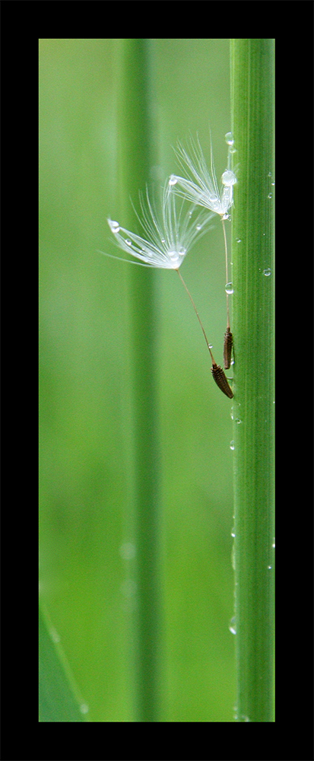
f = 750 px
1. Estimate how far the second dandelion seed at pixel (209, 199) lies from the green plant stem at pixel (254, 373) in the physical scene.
0.01 m.
